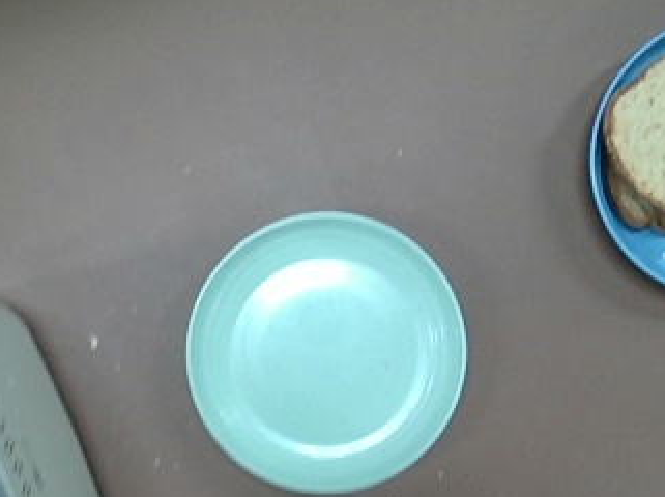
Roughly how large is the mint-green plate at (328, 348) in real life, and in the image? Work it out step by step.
True size ≈ 20.3 cm
Edge pixels: (326, 212), (326, 493)
Size in pixels = 493 - 212 = 281 px
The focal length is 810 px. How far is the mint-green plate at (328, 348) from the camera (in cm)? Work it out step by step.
Depth = focal length * true size / size in pixels = 810 * 20.3 / 281 = 58.5 cm
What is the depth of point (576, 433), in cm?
59.5
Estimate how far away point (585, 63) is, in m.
0.58
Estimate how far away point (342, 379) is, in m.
0.59
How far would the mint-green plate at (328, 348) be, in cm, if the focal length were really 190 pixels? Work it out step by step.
Depth = focal length * true size / size in pixels = 190 * 20.3 / 281 = 13.7 cm
